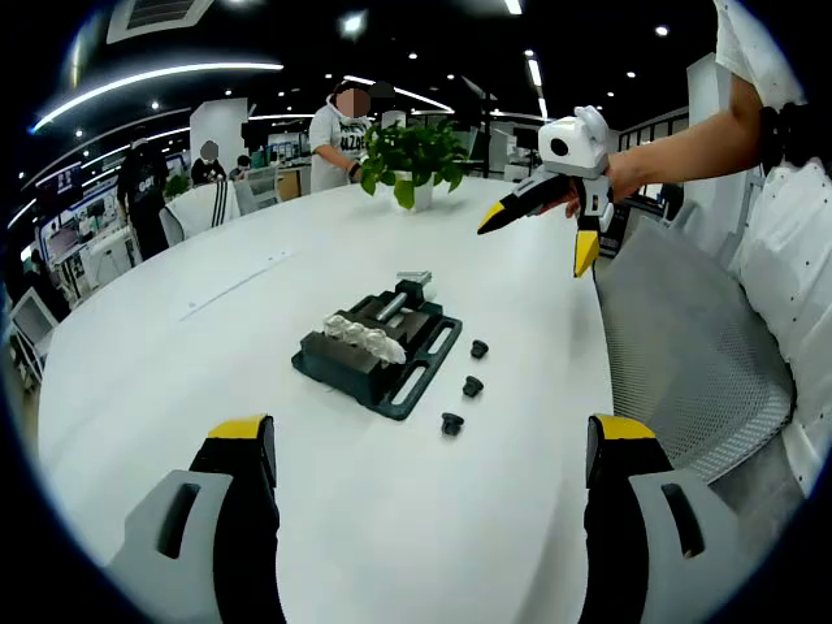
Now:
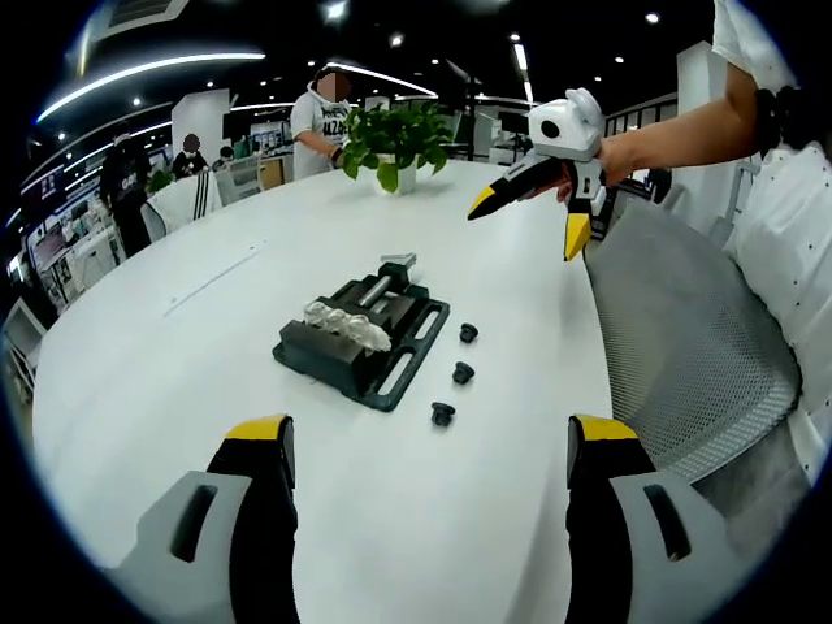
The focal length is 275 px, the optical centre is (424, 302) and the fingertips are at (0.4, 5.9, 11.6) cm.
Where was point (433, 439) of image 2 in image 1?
[442, 447]
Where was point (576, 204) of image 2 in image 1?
[585, 221]
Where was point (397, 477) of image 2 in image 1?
[407, 482]
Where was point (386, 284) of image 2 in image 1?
[402, 300]
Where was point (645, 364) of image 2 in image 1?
[649, 379]
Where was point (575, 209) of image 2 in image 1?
[584, 226]
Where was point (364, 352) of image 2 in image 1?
[380, 364]
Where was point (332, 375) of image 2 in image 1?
[348, 384]
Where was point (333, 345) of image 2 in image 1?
[351, 356]
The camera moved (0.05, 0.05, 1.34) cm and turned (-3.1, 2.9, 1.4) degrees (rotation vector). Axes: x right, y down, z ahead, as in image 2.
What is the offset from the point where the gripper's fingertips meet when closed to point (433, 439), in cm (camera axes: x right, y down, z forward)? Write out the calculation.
Match in image 1: (442, 447)
Lens distortion: too large to triangulate
Estimated depth: about 19.1 cm
Right of the camera: about 0.6 cm
Down from the camera: about 10.5 cm
From the fingertips = (right, down, depth) - fingertips = (0.6, 10.5, 19.1) - (0.4, 5.9, 11.6) = (0.2, 4.6, 7.5) cm
Between the fingers? no
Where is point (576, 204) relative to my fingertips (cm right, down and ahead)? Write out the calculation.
Match in image 1: (585, 221)
Lens distortion: too large to triangulate
Estimated depth: about 25.1 cm
Right of the camera: about 16.3 cm
Down from the camera: about -10.5 cm
From the fingertips = (right, down, depth) - fingertips = (16.3, -10.5, 25.1) - (0.4, 5.9, 11.6) = (15.9, -16.4, 13.5) cm
Between the fingers? no
